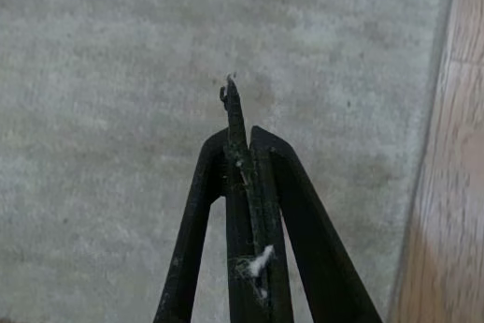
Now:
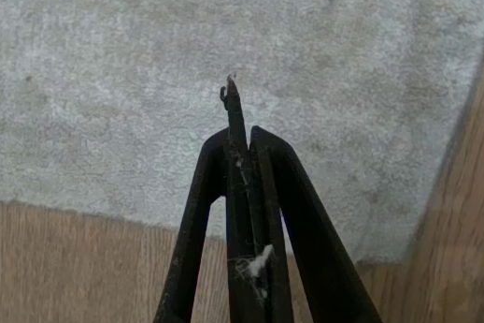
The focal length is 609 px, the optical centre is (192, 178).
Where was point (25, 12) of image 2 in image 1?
[68, 170]
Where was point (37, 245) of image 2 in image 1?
out of view
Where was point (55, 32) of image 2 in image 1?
[89, 185]
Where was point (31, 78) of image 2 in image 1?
[67, 220]
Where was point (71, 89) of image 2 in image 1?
[97, 229]
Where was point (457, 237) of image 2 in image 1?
out of view
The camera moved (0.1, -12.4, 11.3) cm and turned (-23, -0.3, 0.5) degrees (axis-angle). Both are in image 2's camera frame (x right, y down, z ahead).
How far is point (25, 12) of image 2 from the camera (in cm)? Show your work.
Same point in image 1: (68, 170)
Lens distortion: small
With the camera's turn undone = (68, 170) rotated by (23, 0.3, -0.5) degrees = (59, -89)
Parallax in y = -89 − 12 = -101 px
Pixels from centre = -89 − 178 = -267 px
Depth = (focal length × move down − pixels from centre × move ahead) / parallax = (609 × (-12.4) − (-267) × 11.3) / (-101) = (-7551.6 − (-3017.1)) / (-101) = -4534.5 / (-101) = 44.9 cm
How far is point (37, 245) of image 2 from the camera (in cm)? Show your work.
Same point in image 1: out of view, so can't triangulate
Estimated depth ≈ 54.1 cm
